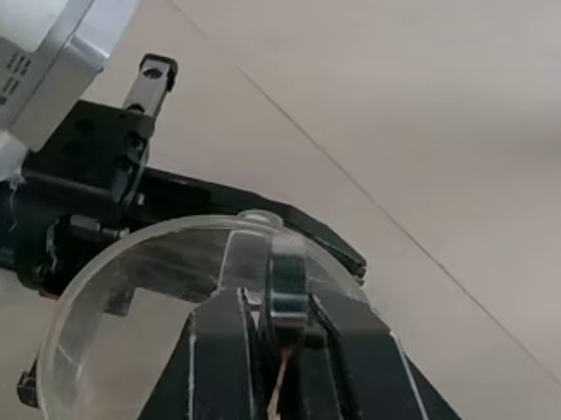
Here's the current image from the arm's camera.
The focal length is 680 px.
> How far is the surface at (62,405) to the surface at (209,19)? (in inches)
15.4
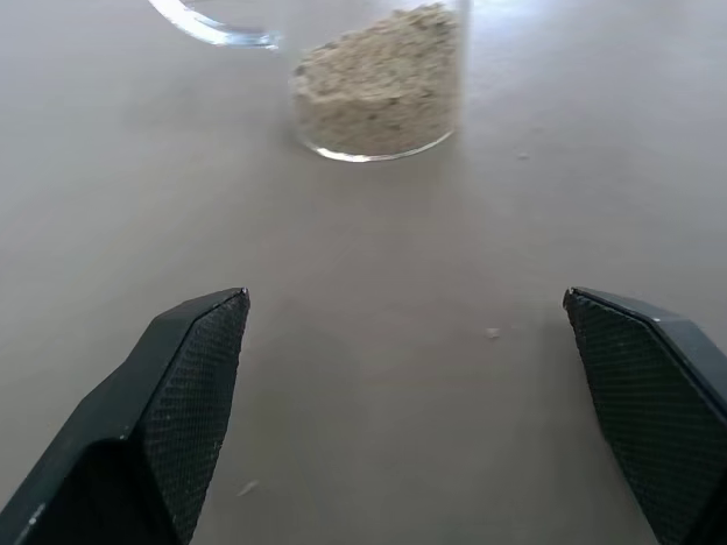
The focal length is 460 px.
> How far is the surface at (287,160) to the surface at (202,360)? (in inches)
3.8
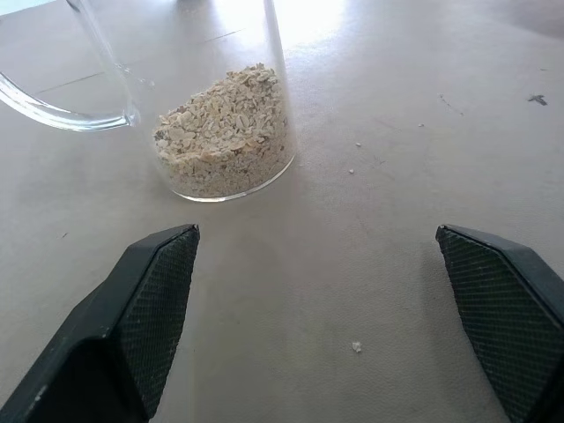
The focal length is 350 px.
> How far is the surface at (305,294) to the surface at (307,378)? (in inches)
0.9
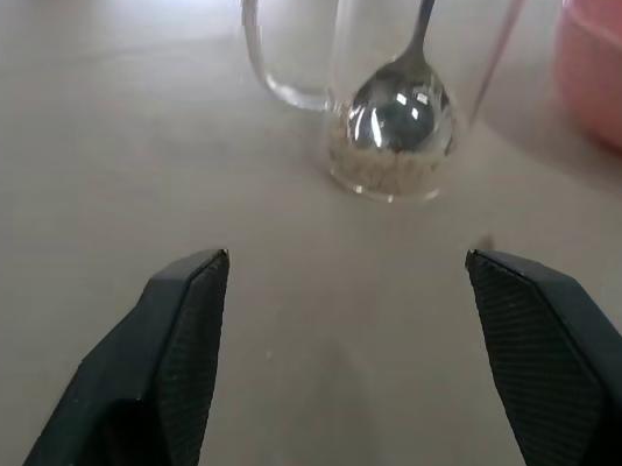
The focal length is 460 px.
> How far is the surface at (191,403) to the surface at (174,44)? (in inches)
9.7
